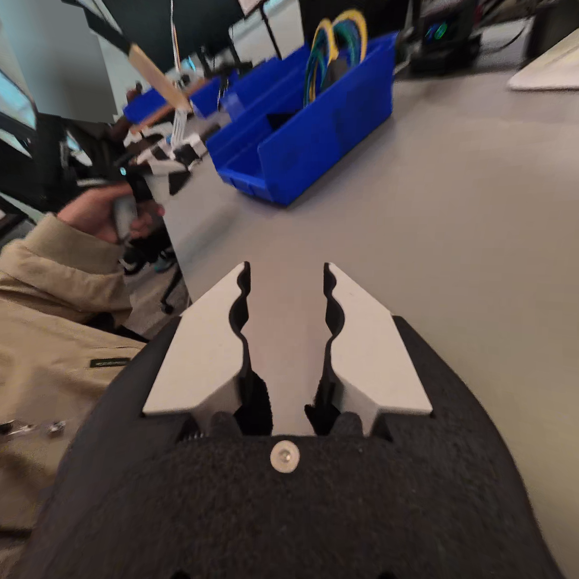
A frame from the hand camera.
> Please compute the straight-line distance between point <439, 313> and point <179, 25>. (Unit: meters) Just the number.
4.053
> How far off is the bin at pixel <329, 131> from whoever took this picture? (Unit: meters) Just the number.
0.375
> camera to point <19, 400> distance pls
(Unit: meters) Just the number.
0.223
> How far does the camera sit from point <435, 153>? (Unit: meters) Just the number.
0.324
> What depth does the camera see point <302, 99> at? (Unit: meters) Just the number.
0.524
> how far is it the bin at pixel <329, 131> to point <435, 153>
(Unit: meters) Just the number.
0.156
